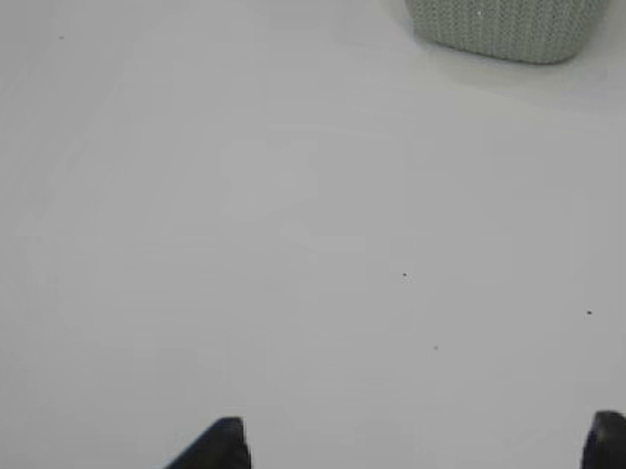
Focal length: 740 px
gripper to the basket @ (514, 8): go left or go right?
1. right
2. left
1
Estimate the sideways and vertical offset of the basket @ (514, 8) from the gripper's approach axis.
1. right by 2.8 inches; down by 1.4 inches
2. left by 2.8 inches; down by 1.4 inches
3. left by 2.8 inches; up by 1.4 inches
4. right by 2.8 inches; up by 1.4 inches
4
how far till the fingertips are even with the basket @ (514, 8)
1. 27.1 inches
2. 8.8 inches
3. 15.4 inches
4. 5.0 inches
3
